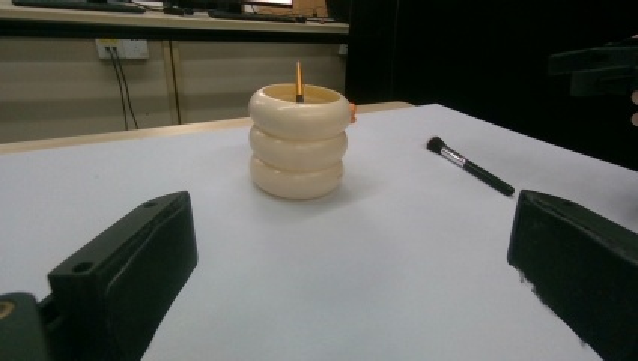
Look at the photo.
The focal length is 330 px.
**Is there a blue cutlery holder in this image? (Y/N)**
N

**Locate a cream ringed holder and estimate the distance from the camera (inches).**
<298, 140>, 12 inches

**Where in the image can you see a black makeup brush?**
<471, 164>

**Which object lies further away from the lens, the surface at <437, 230> or the surface at <134, 83>?**
the surface at <134, 83>

